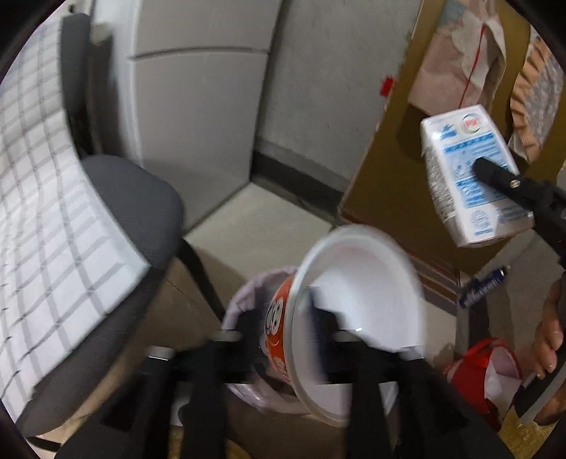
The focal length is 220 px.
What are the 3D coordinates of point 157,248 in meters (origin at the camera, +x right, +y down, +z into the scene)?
(-0.107, 0.007, 0.160)

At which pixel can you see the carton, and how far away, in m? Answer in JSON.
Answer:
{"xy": [467, 176], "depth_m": 0.112}

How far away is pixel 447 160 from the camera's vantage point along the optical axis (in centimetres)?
12.1

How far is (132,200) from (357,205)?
2.617ft

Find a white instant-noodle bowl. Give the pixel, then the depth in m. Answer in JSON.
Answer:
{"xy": [361, 293], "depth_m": 0.173}

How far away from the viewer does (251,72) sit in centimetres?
54.6

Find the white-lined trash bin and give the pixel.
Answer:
(244, 303)

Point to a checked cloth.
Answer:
[53, 247]

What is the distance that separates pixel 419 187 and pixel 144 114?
0.841 m

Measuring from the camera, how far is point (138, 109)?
0.318 meters

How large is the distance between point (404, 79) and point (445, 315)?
0.925 meters

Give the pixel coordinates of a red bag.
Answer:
(474, 374)

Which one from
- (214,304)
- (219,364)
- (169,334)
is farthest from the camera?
(169,334)

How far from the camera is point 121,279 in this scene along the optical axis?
0.431 feet

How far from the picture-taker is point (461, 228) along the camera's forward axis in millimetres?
119

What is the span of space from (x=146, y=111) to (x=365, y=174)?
710mm

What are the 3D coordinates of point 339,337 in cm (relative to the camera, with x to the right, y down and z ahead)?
(2.2, 3.9, 7.9)

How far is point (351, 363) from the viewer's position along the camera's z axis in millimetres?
65

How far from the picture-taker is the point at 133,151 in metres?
0.396

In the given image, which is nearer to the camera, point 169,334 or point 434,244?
point 169,334

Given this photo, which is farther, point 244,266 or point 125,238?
point 244,266

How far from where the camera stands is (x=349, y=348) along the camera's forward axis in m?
0.072

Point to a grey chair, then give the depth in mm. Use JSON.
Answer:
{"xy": [142, 201], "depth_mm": 189}
